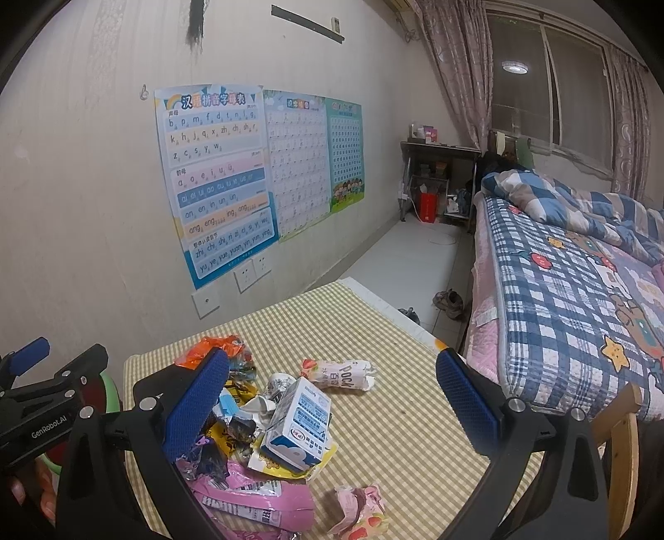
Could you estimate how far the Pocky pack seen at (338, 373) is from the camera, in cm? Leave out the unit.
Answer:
32.0
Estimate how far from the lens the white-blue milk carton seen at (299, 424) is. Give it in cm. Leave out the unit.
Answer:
22.1
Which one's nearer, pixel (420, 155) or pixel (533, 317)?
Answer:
pixel (533, 317)
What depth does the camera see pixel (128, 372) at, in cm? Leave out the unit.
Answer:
34.3
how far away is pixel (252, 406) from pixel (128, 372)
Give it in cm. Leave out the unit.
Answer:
29.2
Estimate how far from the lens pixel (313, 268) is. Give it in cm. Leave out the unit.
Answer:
123.1
